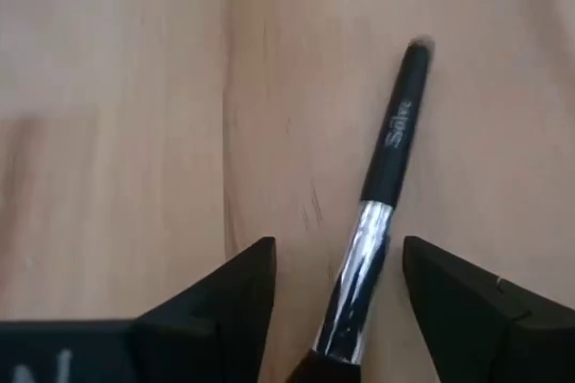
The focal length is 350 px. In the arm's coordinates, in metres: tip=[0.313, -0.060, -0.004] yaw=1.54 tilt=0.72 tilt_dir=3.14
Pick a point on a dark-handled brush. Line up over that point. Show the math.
Dark-handled brush: pixel (390, 149)
Where the gripper would land: (342, 254)
Offset right in the image: about 0.017 m
Offset up in the image: about 0.035 m
Image right, in the arm's axes = (cos(yaw), sin(yaw)) = (cos(1.54), sin(1.54)) = (0.031, 1.000)
Image up, in the arm's axes = (-sin(yaw), cos(yaw)) = (-1.000, 0.031)
Move = offset right * image right + offset up * image up = 0.017 * (0.031, 1.000) + 0.035 * (-1.000, 0.031) = (-0.034, 0.018) m
New position = tip + move = (0.313, -0.060) + (-0.034, 0.018) = (0.279, -0.042) m
Distance to move = sqrt((-0.034)^2 + 0.018^2) = 0.038 m
Lined up to begin with (within 0.02 m)? 0.038 >= 0.02, so no
